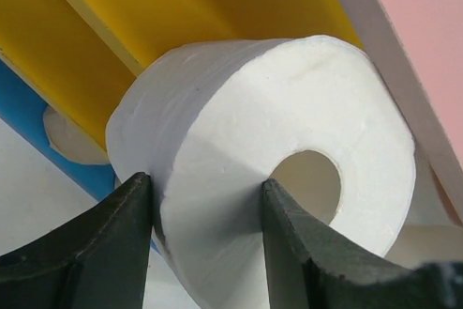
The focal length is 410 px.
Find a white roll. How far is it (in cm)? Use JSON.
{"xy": [267, 124], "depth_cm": 13.7}
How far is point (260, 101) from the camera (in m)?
0.13
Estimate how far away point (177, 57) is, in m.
0.19
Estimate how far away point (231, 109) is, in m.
0.13
